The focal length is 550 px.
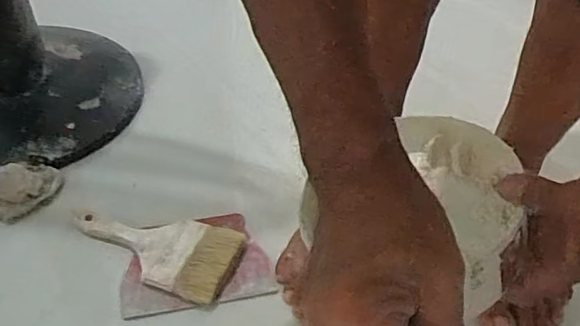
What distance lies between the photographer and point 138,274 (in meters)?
0.628

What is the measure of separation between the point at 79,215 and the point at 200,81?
1.369 ft

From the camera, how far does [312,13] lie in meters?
0.312

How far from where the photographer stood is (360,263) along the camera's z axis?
268 mm

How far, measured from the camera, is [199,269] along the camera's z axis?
1.988 feet

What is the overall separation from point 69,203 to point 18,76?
0.234 meters

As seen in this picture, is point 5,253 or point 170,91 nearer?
point 5,253

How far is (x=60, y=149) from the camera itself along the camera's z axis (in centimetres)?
76.9

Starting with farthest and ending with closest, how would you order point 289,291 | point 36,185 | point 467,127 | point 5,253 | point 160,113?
point 160,113, point 5,253, point 36,185, point 289,291, point 467,127

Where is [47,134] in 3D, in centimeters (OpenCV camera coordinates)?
(-34.0, -3.9, 78.1)

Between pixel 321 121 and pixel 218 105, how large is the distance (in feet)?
2.400

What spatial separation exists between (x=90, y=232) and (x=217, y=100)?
422 mm

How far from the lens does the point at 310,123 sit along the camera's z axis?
1.044 ft

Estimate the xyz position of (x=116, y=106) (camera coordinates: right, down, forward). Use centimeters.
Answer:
(-27.1, -8.6, 86.8)

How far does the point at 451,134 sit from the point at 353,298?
0.280m

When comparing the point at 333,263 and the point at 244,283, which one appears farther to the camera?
the point at 244,283

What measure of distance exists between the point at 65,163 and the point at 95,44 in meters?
0.264

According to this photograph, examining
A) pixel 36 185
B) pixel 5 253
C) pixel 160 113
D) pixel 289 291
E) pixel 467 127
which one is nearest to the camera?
pixel 467 127

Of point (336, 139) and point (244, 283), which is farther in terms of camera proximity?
point (244, 283)

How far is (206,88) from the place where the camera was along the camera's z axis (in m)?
1.024

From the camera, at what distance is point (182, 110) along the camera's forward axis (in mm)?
955

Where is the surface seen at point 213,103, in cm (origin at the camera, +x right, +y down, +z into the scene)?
(-13.9, -10.6, 101.3)

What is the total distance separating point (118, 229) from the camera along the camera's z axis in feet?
2.210
